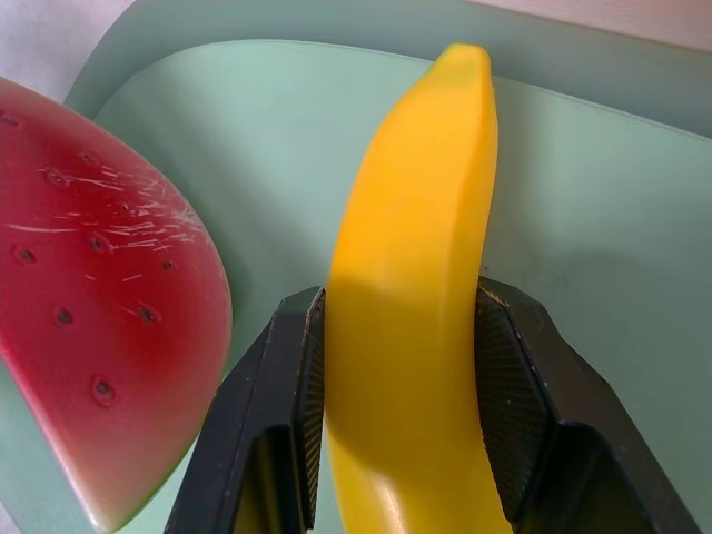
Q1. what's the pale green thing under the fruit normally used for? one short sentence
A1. It looks like a tray or shallow bin, normally used to hold or carry items.

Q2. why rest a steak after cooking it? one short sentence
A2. Resting lets the juices redistribute so less runs out when you cut it.

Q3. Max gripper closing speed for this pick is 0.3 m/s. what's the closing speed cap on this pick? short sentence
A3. The gripper closing speed is capped at 0.3 m/s.

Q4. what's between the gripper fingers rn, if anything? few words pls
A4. a yellow toy banana

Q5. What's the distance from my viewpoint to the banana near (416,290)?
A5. Approx. 79 millimeters

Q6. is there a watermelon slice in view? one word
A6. Yes

